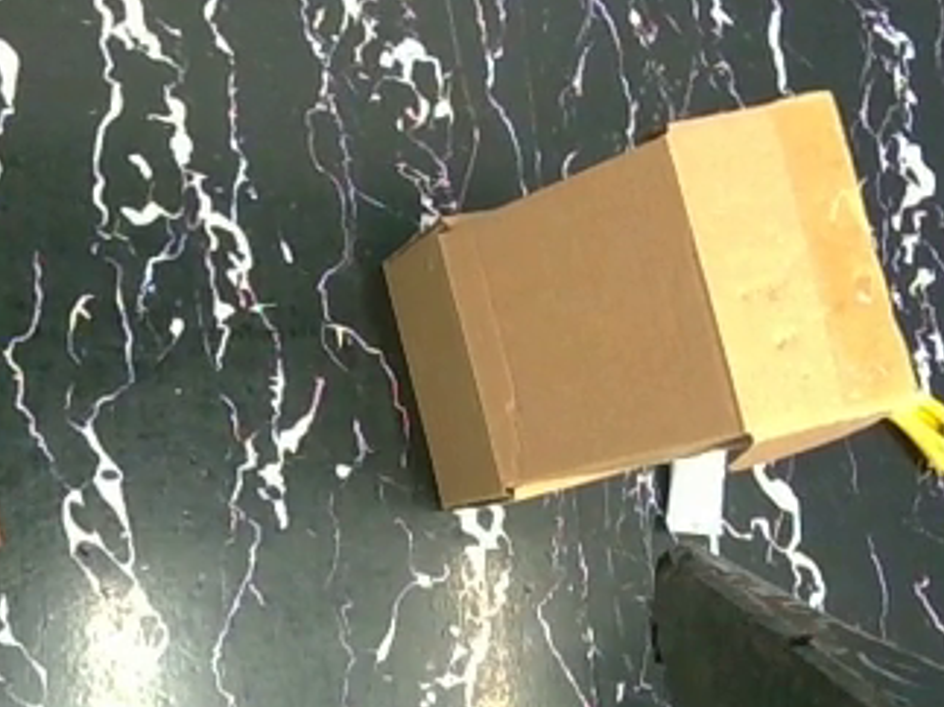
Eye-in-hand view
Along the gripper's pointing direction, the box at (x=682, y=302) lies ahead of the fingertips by 19.0 centimeters.
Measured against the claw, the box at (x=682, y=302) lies right.
